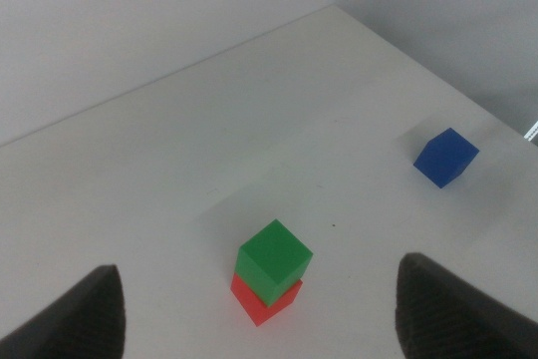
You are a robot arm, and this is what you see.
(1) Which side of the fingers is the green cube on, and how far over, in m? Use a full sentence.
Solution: The TCP must translate sideways to align with the green cube, by 0.018 m to the right.
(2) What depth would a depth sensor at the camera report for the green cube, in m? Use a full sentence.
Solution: The depth of the green cube is 0.402 m.
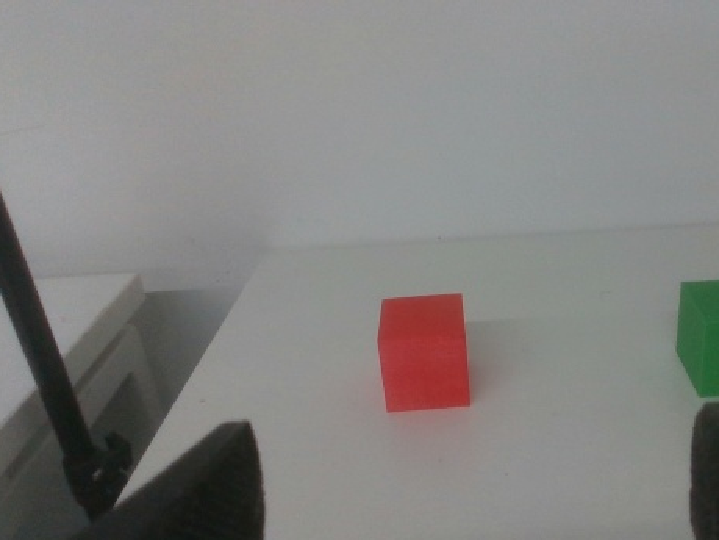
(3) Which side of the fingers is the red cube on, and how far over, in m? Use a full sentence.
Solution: The TCP must translate sideways to align with the red cube, by 0.025 m to the left.
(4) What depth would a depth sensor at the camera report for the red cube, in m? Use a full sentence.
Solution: The depth of the red cube is 0.400 m.
